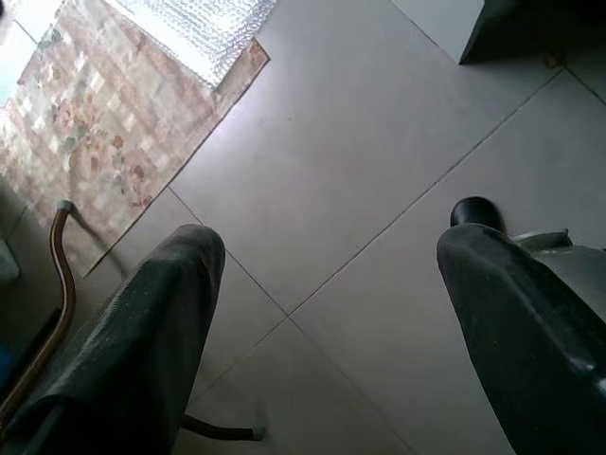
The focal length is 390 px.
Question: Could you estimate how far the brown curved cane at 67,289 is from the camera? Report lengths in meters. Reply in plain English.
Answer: Approximately 0.757 m.

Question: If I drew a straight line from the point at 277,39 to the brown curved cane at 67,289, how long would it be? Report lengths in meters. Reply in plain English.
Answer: roughly 0.618 m

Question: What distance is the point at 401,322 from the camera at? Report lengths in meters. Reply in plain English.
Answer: Roughly 0.651 m from the viewpoint.

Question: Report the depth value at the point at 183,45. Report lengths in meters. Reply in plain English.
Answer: It's about 0.678 m away.

